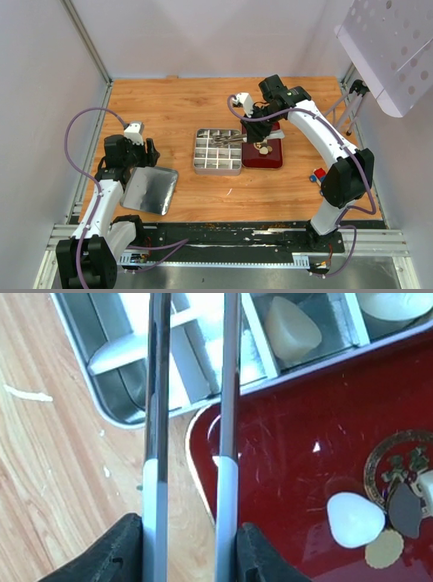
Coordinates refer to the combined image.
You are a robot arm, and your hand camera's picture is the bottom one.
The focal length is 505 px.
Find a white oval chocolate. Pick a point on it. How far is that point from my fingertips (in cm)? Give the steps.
Where the fingertips would meet: at (189, 529), depth ≈ 14.9 cm
White oval chocolate: at (354, 520), depth ≈ 29.1 cm
Forward = object depth - fingertip depth = 29.1 - 14.9 = 14.2 cm
Right of the fingertips ≈ 9.0 cm
Down from the fingertips ≈ 1.2 cm
Straight-line distance = √(forward² + right² + down²) = √(14.2² + 9.0² + 1.2²) = 16.9 cm
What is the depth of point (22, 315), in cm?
31.3
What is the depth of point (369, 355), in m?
0.28
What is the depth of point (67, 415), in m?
0.33
